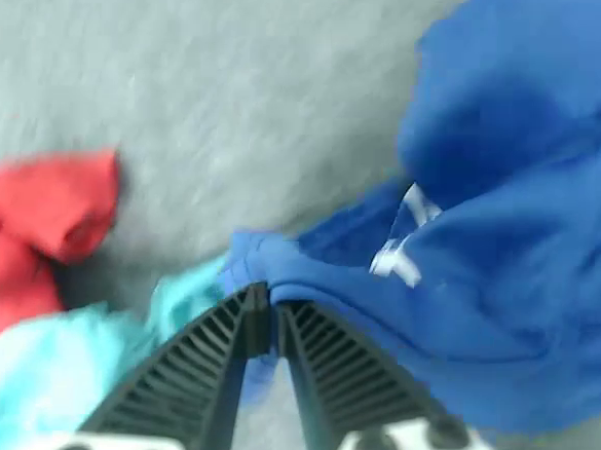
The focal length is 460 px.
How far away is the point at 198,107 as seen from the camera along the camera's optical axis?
31.3 centimetres

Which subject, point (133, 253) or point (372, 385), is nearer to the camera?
point (372, 385)

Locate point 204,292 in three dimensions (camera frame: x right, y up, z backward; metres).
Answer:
(-0.058, -0.041, -0.283)

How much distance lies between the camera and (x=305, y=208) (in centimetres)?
29.6

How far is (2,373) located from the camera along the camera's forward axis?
229mm

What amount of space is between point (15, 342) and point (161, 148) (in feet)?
0.482

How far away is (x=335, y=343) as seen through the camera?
0.105 m

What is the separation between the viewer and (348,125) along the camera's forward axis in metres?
0.295

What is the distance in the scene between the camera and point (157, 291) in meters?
0.281

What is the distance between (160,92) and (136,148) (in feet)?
0.137

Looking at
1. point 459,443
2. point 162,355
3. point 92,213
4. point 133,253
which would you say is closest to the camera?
point 459,443

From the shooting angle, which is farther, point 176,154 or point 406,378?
point 176,154

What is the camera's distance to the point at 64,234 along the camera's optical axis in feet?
0.879

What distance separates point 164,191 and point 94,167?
48mm

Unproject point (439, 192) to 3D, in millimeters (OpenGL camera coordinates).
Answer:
(69, 16, -231)

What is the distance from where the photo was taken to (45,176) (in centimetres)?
28.1

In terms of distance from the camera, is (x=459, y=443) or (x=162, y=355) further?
(x=162, y=355)

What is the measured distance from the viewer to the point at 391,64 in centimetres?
29.3

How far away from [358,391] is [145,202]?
0.258 meters

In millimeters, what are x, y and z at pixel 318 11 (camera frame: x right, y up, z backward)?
(12, 140, -303)

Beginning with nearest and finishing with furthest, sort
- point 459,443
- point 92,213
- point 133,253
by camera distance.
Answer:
point 459,443
point 92,213
point 133,253

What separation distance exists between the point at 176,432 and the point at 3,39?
0.374 meters

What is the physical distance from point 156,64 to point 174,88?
0.88 inches
